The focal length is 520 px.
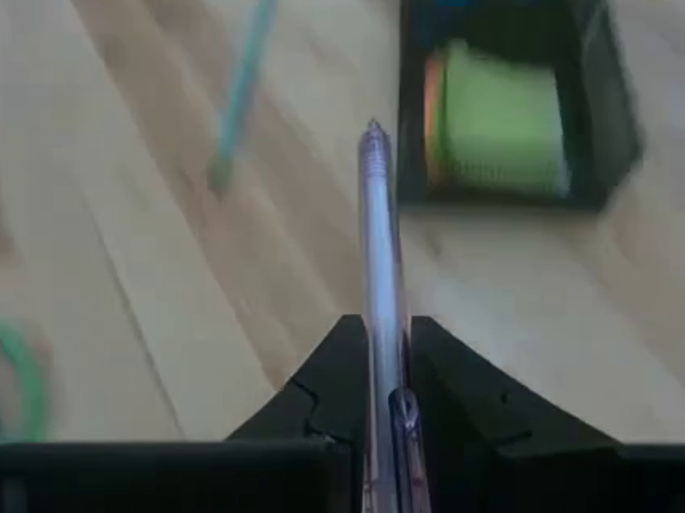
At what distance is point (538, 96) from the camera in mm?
293

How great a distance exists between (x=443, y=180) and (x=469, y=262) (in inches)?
1.69

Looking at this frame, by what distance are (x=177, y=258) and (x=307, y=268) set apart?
69 mm

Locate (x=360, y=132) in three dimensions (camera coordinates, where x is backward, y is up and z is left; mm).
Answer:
(-300, 72, -10)

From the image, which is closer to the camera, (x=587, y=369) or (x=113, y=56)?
(x=587, y=369)

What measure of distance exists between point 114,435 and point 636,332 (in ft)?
0.795

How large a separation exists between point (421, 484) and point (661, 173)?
0.851 feet

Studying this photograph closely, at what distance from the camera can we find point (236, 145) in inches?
11.86

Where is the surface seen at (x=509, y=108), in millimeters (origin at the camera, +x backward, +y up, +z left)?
(-286, 82, -92)

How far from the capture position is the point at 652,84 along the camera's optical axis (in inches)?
11.97

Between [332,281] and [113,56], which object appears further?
[113,56]

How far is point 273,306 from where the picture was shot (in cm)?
25.6

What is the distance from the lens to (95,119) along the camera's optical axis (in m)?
0.317

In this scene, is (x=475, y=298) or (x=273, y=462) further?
(x=475, y=298)

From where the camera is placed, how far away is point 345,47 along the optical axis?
33.2 cm

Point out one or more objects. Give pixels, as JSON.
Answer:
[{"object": "pale pen", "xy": [377, 260]}]

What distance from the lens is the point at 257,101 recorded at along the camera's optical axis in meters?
0.315

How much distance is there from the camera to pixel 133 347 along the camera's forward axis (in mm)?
251
